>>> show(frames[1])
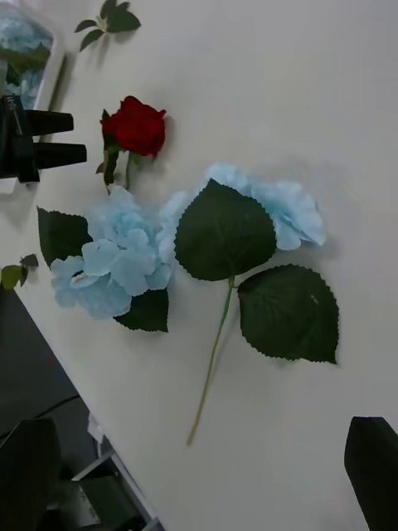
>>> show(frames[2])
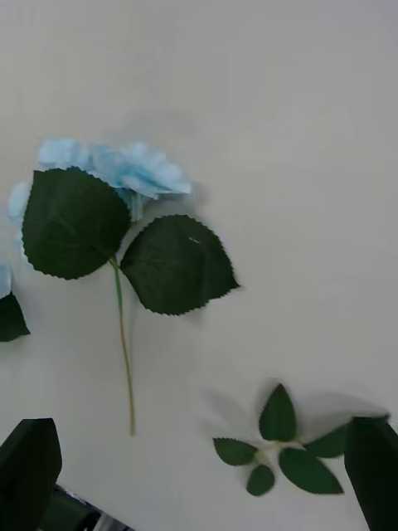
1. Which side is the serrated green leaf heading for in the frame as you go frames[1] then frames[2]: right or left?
left
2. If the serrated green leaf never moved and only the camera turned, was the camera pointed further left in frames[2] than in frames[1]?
no
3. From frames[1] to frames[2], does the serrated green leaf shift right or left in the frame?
left
